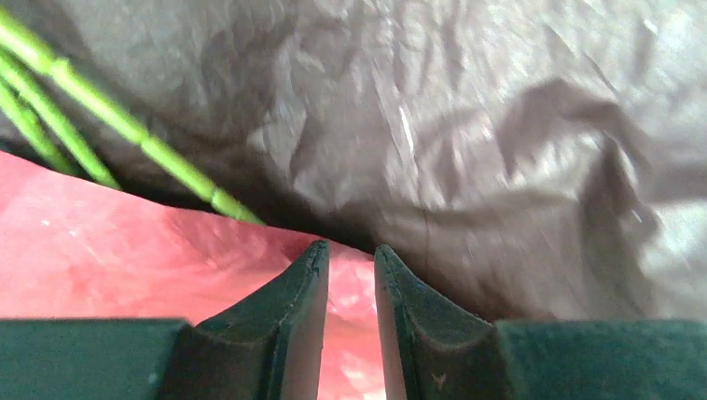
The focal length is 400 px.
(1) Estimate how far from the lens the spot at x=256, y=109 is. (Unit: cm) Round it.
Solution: 13 cm or so.
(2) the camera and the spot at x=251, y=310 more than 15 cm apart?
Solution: no
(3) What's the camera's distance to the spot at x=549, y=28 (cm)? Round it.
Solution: Around 13 cm.
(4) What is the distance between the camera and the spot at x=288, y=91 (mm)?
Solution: Somewhere near 130 mm.
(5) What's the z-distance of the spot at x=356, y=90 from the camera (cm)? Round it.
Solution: 13 cm or so.
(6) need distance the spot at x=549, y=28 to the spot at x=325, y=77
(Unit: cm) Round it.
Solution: roughly 7 cm
